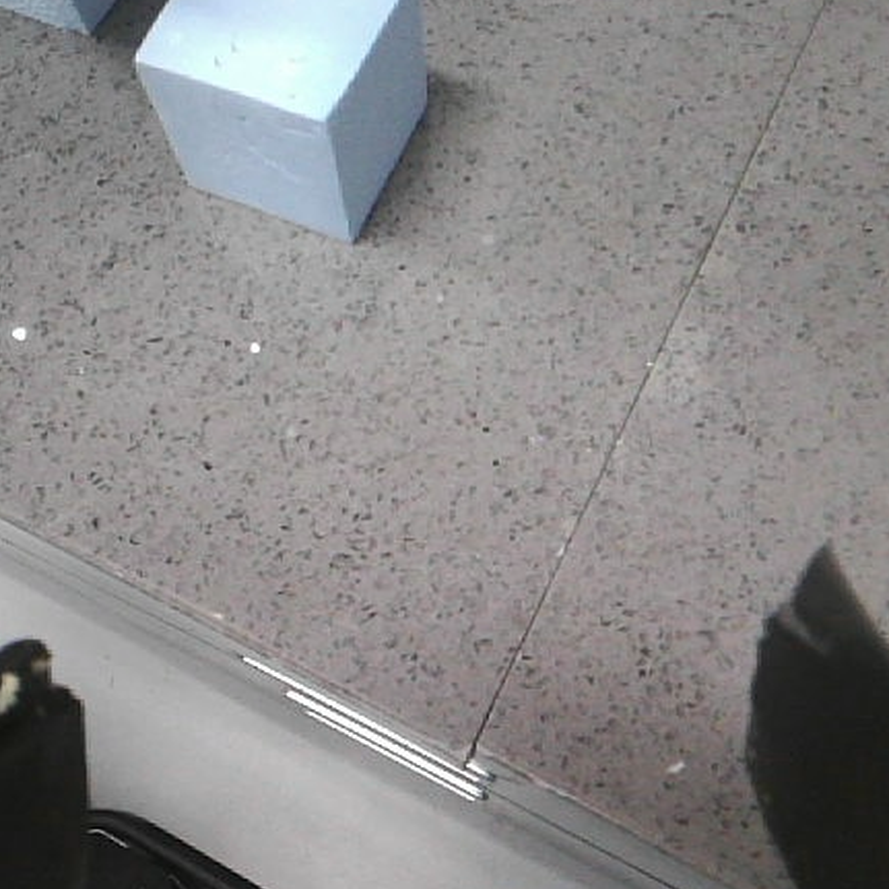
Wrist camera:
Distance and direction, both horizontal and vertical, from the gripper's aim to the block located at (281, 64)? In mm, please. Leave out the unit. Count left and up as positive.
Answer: 33, 66
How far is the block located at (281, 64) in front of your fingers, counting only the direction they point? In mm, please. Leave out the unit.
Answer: 190
